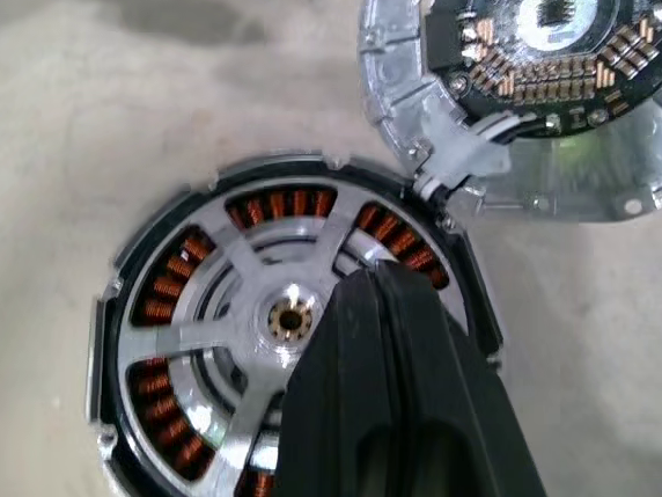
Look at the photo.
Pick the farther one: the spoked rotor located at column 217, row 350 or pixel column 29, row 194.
Pixel column 29, row 194
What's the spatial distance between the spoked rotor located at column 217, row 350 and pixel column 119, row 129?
Roughly 122mm
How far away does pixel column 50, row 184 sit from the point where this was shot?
Roughly 188mm
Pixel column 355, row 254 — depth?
Roughly 133mm
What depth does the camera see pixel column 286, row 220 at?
Roughly 135mm
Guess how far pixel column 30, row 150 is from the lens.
Roughly 197mm
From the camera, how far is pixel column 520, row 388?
Roughly 139mm
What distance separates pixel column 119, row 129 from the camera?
Roughly 197mm
